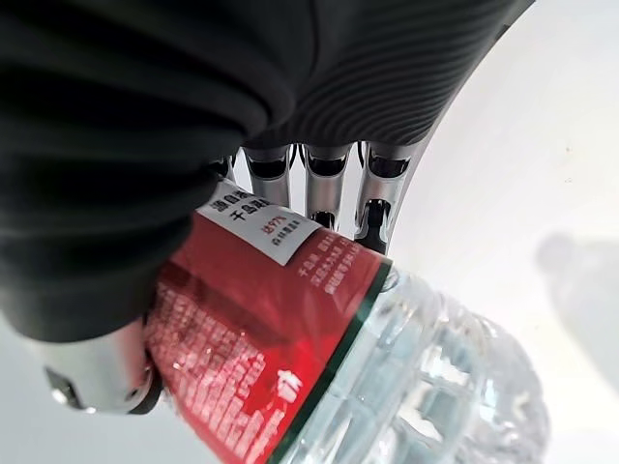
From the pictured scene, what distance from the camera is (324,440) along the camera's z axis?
0.230 ft

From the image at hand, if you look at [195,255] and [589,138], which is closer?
[195,255]

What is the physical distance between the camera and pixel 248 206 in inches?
3.70

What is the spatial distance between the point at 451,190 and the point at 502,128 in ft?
0.319

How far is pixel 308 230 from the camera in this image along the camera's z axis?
90mm

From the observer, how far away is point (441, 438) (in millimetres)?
67

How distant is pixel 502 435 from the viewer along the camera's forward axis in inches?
2.61

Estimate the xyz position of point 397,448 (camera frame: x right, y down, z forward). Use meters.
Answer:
(0.023, 0.048, 0.069)

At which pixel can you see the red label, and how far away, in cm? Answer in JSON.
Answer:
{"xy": [261, 329], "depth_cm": 7.3}

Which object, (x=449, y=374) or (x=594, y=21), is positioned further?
(x=594, y=21)

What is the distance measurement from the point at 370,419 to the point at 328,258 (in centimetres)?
4.1

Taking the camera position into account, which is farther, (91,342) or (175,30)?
(91,342)

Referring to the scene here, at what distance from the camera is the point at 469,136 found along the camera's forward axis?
14.84 inches

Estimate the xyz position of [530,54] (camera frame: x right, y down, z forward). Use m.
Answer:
(0.237, -0.196, 0.295)

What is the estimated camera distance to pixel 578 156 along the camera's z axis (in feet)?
0.773

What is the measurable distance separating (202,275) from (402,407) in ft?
0.196

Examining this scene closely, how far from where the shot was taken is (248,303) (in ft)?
0.248
